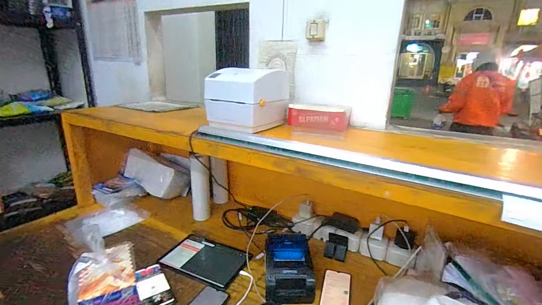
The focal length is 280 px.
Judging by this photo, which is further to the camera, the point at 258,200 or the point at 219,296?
the point at 258,200

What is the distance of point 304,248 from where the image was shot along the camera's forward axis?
0.771m

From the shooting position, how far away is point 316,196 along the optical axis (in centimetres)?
102.9

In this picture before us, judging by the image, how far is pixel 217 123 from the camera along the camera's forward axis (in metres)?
0.783

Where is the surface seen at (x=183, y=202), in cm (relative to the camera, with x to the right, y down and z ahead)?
(-37.1, 21.1, 119.8)

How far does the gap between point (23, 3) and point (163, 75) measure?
863 mm

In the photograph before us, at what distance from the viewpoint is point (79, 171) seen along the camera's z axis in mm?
1104

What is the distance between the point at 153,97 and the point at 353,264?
1.147 m

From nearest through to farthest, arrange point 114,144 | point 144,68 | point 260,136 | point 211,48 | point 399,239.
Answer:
1. point 260,136
2. point 399,239
3. point 114,144
4. point 144,68
5. point 211,48

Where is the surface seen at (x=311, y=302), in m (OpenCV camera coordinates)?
(0.102, 0.374, 0.702)

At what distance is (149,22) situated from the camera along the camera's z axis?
4.186 feet

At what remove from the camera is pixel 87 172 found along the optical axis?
3.715ft

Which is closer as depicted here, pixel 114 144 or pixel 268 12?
pixel 268 12

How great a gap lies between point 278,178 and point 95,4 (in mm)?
1273

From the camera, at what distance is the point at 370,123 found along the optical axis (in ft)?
2.897

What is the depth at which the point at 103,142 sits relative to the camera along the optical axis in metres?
1.159

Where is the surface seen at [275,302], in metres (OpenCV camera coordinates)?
(0.012, 0.370, 0.694)

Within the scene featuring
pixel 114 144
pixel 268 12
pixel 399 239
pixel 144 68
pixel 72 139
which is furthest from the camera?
pixel 144 68

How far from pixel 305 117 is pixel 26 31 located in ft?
5.426

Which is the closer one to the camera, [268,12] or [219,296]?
[219,296]

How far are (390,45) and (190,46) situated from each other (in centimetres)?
199.1

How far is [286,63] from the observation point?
0.964 m

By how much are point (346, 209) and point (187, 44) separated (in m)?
2.017
